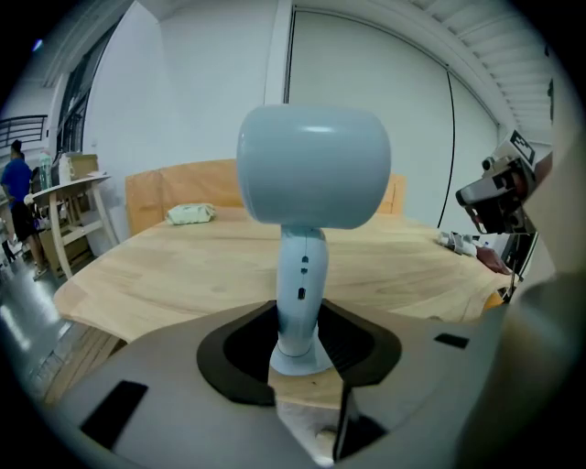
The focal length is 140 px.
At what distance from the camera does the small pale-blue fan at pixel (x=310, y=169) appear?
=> roughly 0.051 meters
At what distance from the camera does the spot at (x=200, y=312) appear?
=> roughly 0.146 meters
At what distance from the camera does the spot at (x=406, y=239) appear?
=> roughly 0.416 meters
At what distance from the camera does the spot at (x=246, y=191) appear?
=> roughly 0.061 meters
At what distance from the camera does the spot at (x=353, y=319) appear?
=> roughly 0.064 meters
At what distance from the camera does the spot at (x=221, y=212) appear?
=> roughly 0.625 meters
